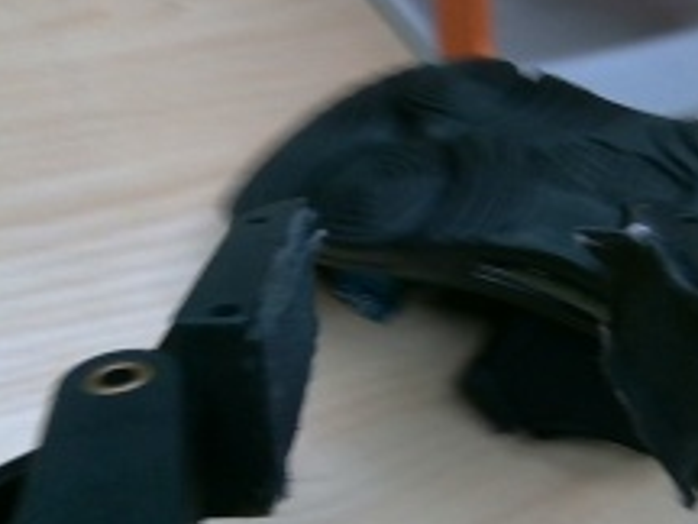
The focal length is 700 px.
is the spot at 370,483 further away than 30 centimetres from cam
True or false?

false

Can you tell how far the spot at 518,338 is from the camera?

19.2 centimetres

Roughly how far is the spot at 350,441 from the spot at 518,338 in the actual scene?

5.6 centimetres

